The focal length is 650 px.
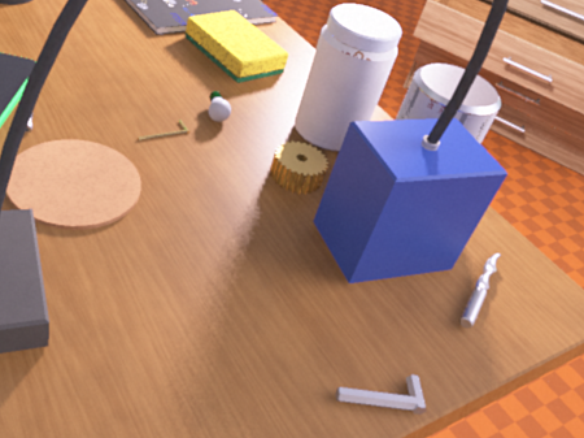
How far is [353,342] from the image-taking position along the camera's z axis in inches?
18.22

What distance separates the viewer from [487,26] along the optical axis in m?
0.40

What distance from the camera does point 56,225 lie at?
465mm

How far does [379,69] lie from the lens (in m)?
0.57

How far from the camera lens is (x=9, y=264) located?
399 mm

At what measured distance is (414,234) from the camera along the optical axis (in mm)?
488

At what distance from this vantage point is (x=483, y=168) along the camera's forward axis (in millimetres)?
472

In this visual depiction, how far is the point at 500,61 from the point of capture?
1.93m
